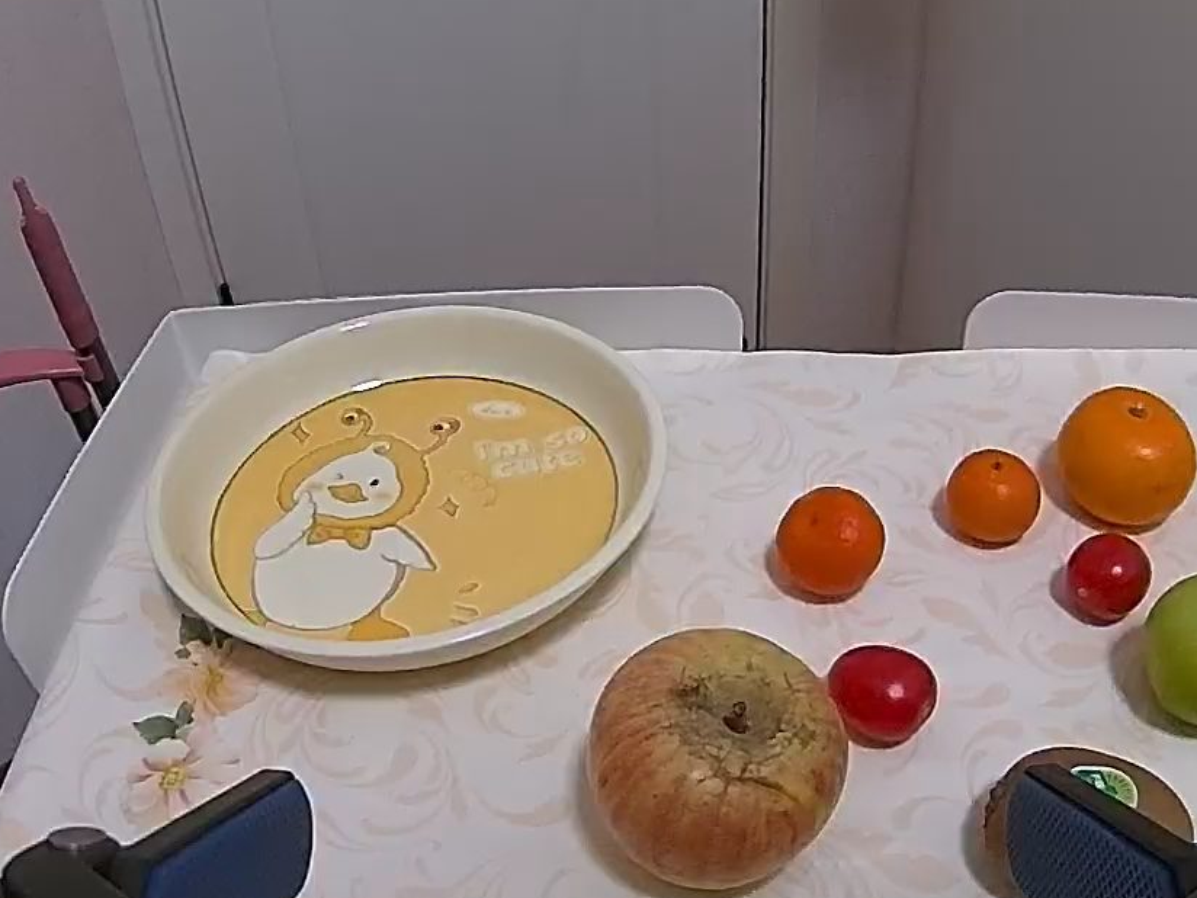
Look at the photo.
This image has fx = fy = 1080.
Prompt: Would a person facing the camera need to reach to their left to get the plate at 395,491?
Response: No.

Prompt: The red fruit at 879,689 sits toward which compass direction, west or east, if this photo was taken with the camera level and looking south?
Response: West.

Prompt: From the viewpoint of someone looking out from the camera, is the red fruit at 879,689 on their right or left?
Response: Right.

